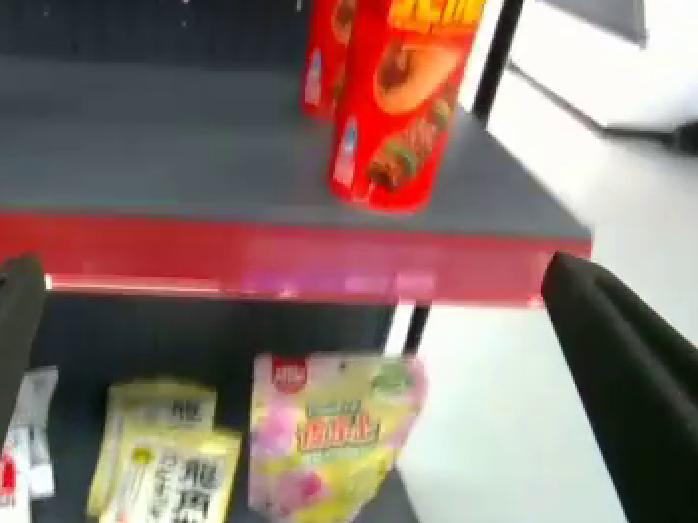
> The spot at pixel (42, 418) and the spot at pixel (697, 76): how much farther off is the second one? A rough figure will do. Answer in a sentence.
The difference in camera distance, the spot at pixel (697, 76) minus the spot at pixel (42, 418), is 3348 millimetres.
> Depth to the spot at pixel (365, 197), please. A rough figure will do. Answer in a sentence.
Looking through the camera, the spot at pixel (365, 197) is about 400 millimetres away.
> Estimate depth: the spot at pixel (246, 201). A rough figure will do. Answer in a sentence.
The camera's distance to the spot at pixel (246, 201) comes out to 382 millimetres.
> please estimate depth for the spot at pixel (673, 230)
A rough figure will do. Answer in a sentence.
The spot at pixel (673, 230) appears at a camera distance of 3105 millimetres.
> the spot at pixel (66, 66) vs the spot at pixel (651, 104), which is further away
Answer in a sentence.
Of the spot at pixel (66, 66) and the spot at pixel (651, 104), the camera is farther from the spot at pixel (651, 104).
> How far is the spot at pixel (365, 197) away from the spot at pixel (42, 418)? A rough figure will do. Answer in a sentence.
As the crow flies, the spot at pixel (365, 197) to the spot at pixel (42, 418) is 516 millimetres.
